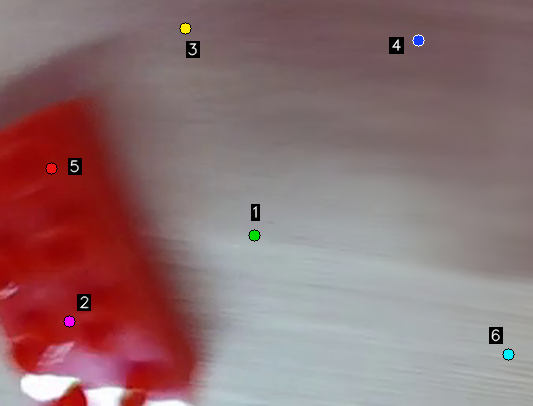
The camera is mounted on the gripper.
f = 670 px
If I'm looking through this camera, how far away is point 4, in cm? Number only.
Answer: 11.9
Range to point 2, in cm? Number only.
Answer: 11.7
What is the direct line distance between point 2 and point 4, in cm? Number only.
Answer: 8.2
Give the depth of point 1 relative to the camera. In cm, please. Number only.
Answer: 13.2
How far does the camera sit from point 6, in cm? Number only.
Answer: 13.2
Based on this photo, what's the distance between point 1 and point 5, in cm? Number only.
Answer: 4.2
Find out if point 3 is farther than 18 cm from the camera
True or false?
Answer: false
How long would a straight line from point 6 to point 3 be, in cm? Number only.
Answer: 9.3
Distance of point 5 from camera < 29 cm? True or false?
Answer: true
